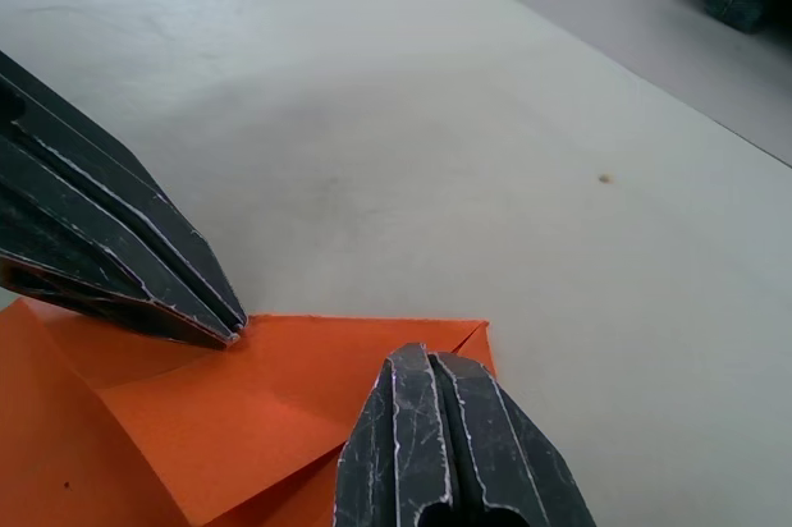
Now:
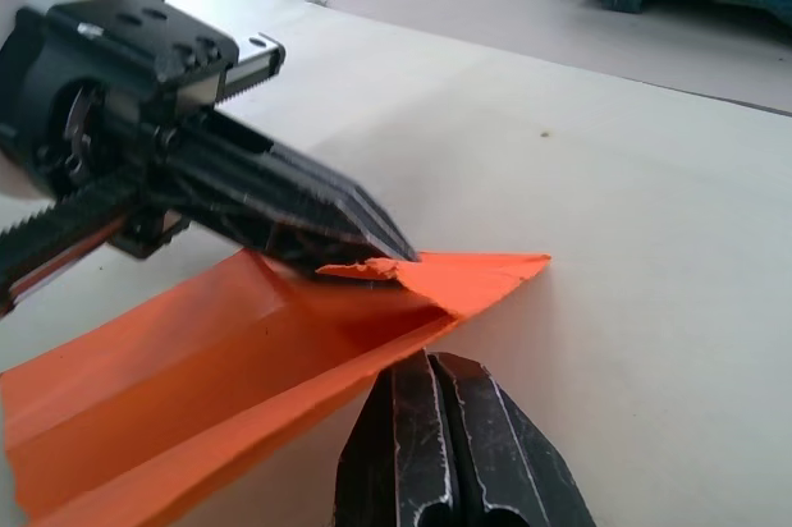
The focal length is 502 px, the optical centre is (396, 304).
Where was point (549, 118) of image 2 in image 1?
[610, 152]
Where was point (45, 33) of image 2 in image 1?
out of view
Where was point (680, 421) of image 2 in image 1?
out of view
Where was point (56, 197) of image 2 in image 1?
out of view
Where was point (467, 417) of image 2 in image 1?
on the gripper
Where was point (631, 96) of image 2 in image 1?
[716, 150]
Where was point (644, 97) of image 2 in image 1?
[731, 157]
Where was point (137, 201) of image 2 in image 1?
out of view
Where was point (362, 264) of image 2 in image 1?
moved
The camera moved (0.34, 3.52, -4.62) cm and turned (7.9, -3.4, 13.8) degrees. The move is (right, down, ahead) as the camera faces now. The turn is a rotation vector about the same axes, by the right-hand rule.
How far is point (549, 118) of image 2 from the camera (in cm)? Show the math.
In image 1: (610, 152)
Lens distortion: small
With the camera's turn undone = (610, 152) rotated by (-7.9, 3.4, -13.8) degrees = (603, 173)
Parallax in y = 173 - 118 = 55 px
Pixels from centre = 173 - 304 = -131 px
Depth = (focal length × move down - pixels from centre × move ahead) / parallax = (502 × 3.52 - (-131) × (-4.62)) / 55 = (1767.04 - 605.22) / 55 = 1161.82 / 55 = 21.1 cm
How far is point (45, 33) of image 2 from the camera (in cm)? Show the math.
In image 1: out of view, so can't triangulate
Depth by eye ≈ 10.9 cm
